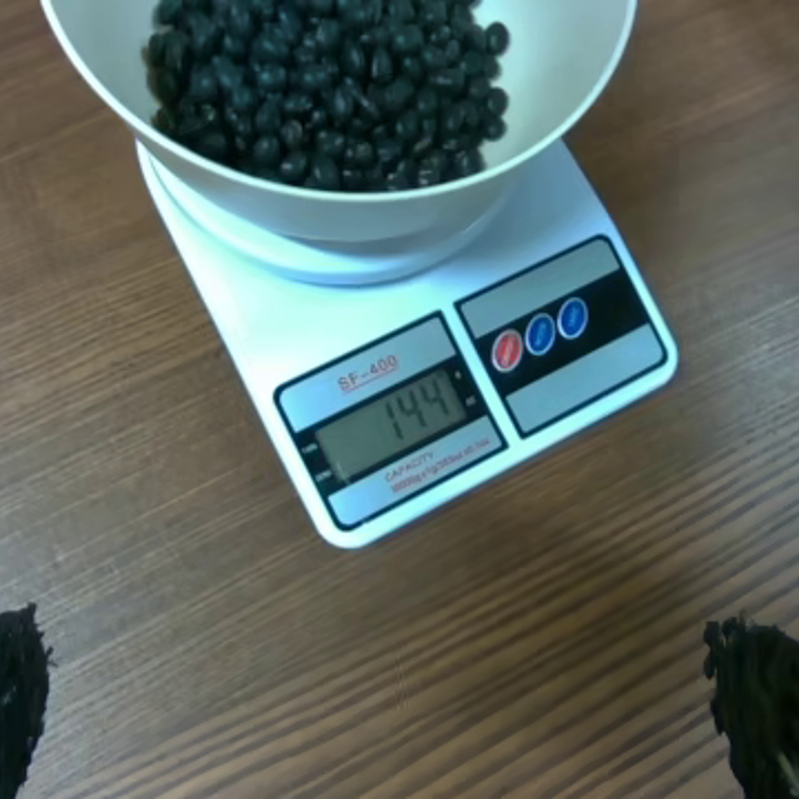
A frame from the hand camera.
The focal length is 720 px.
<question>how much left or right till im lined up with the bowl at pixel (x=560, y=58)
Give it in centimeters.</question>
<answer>right 5.3cm</answer>
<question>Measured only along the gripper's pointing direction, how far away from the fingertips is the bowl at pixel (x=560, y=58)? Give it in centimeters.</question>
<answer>18.8cm</answer>
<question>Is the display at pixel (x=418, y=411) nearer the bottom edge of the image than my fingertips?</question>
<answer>no</answer>
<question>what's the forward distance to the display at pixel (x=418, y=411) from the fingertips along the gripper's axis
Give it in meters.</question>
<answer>0.156m</answer>
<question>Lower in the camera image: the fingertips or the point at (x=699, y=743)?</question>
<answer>the point at (x=699, y=743)</answer>
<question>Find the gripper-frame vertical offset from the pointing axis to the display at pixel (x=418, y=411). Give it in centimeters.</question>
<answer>down 4.3cm</answer>
